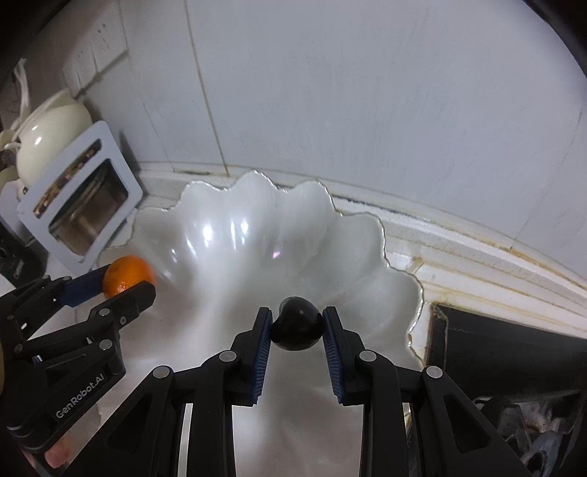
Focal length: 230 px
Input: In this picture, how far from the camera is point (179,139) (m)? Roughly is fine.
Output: about 0.23 m
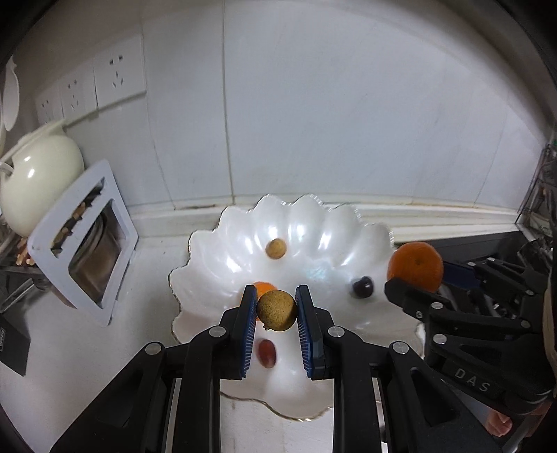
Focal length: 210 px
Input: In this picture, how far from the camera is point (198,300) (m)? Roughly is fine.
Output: about 0.21 m
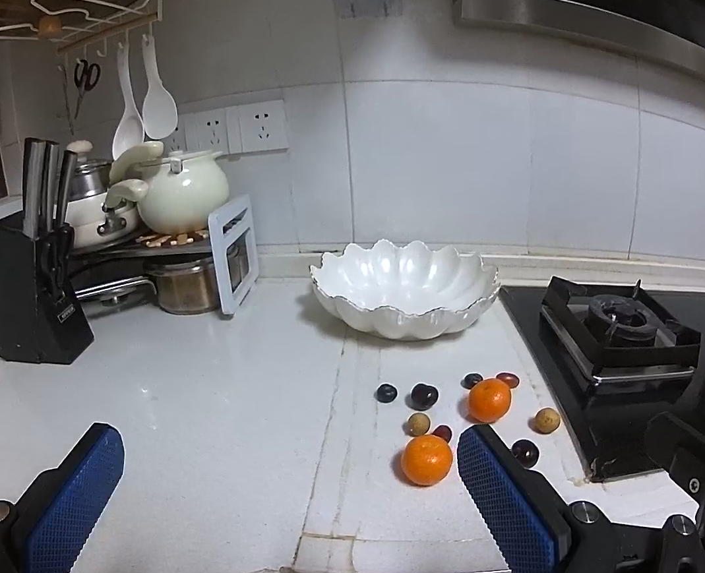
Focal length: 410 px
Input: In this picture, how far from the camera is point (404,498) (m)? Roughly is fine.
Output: about 0.30 m
